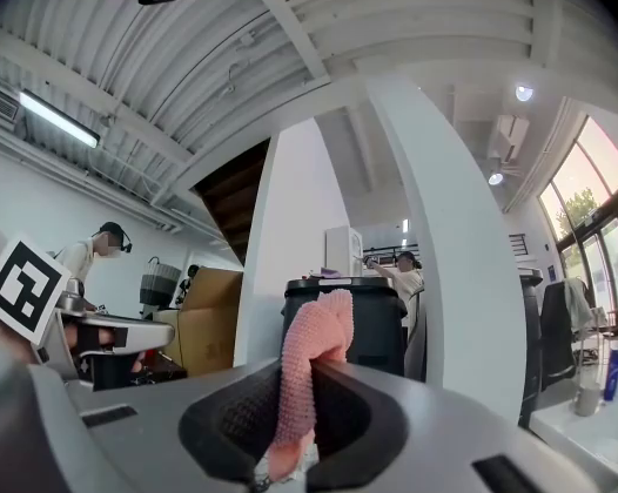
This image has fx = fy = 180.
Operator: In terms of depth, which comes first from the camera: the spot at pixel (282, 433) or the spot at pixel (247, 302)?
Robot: spot at pixel (282, 433)
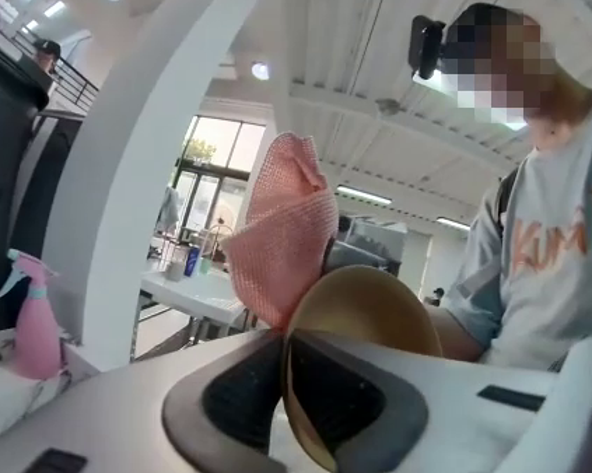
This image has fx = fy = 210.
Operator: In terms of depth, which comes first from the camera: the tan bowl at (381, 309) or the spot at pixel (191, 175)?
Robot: tan bowl at (381, 309)
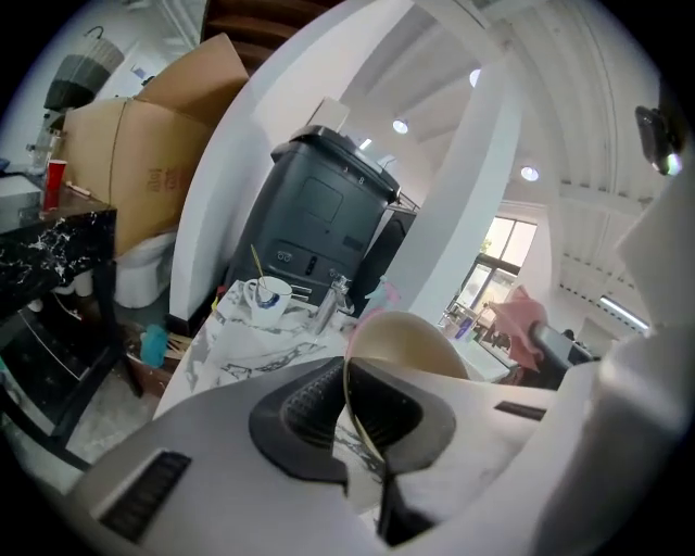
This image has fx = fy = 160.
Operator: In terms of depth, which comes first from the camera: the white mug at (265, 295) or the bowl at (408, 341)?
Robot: bowl
